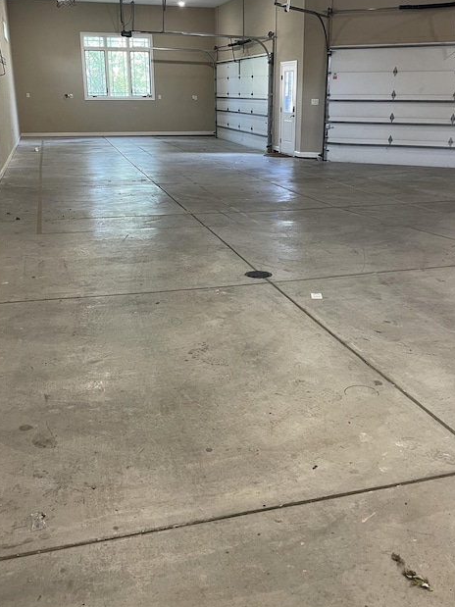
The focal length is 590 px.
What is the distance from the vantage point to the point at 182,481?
2.17 m

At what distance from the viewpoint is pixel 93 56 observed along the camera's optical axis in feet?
58.8

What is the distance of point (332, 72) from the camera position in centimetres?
1209

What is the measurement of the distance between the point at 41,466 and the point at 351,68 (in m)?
11.5

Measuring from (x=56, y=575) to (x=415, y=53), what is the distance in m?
11.9

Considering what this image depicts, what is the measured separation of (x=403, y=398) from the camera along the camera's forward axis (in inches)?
108

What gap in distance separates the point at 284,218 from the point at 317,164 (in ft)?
18.5

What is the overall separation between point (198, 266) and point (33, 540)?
3.13 metres

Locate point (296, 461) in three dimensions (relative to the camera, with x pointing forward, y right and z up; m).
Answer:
(2.29, 0.27, -0.61)

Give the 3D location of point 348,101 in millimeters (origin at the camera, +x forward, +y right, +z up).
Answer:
(12097, 2534, 4228)

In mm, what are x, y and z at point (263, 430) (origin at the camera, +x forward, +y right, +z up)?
(2491, 151, -534)

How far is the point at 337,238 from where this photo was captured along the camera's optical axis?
18.9 feet

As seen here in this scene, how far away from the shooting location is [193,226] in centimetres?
625

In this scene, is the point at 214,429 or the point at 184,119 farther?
the point at 184,119

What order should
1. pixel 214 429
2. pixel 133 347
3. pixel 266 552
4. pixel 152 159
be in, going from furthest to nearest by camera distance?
pixel 152 159, pixel 133 347, pixel 214 429, pixel 266 552

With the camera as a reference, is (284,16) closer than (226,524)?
No

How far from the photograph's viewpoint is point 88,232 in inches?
234

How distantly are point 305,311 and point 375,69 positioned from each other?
9561mm

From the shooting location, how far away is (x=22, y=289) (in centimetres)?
428

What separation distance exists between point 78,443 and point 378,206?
5959mm

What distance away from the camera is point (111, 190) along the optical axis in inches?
333

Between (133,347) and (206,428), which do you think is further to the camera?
(133,347)

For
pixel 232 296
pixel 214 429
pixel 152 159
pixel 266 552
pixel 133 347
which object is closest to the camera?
pixel 266 552
